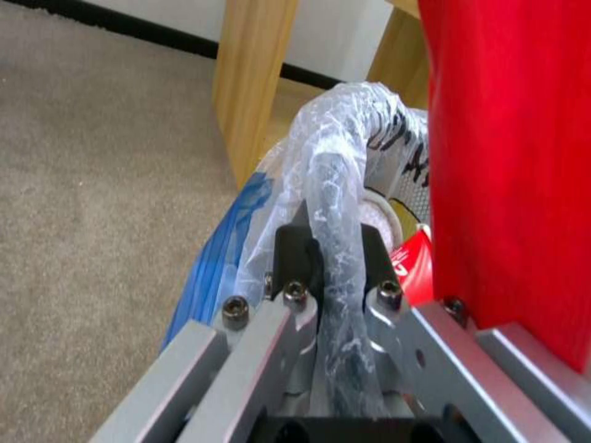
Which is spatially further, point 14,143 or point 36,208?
point 14,143

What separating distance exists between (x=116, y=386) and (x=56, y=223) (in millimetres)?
246

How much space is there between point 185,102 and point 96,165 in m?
0.32

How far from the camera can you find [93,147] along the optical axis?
0.61 meters

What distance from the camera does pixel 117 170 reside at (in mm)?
594

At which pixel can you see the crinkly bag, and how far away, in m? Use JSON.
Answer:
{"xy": [335, 178], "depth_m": 0.104}

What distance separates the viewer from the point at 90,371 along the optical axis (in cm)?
37.3

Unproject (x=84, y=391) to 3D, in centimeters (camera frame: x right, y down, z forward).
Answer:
(-26.3, 15.8, 35.8)

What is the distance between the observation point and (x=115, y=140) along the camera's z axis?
2.107 ft

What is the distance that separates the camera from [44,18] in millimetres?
830

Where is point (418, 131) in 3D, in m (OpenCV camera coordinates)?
(0.072, -0.039, 0.174)

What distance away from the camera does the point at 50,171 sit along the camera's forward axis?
529 millimetres

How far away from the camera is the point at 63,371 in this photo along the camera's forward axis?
14.24 inches

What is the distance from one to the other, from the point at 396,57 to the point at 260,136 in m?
0.62

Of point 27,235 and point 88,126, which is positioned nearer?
point 27,235

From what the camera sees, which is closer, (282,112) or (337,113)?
(337,113)

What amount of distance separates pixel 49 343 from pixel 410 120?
46.6 centimetres

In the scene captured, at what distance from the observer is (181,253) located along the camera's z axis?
0.53 meters
